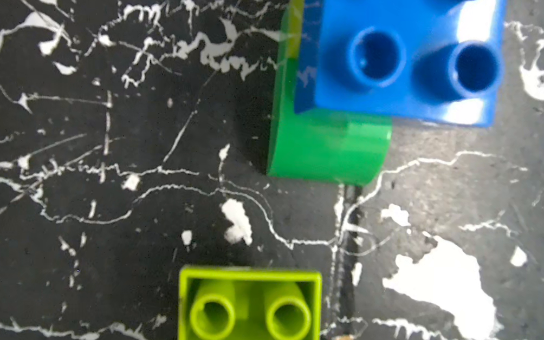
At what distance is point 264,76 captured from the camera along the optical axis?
0.115 meters

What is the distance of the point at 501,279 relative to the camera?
0.129m

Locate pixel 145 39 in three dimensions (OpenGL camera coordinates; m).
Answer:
(-0.040, 0.038, -0.110)

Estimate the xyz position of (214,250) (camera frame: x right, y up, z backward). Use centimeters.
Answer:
(-1.9, -2.4, -11.7)

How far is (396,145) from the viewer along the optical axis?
12.1 centimetres

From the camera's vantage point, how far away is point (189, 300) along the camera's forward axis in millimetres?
85

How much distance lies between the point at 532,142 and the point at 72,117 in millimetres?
150

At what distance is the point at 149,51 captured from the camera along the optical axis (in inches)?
4.33

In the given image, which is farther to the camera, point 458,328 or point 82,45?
point 458,328

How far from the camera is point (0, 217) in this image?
0.109 meters

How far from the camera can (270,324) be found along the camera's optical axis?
7.9cm

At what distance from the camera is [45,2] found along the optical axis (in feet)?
0.346

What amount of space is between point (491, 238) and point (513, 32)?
0.064m

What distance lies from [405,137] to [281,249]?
53mm

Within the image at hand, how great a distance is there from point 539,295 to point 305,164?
9.4 cm

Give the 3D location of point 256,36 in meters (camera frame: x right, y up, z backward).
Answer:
(-0.005, 0.040, -0.114)

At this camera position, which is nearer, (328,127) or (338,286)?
(328,127)

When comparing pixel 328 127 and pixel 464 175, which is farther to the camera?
pixel 464 175

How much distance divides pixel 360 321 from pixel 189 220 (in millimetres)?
64

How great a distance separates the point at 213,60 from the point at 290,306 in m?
0.071

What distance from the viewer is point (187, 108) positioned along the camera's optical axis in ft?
0.370
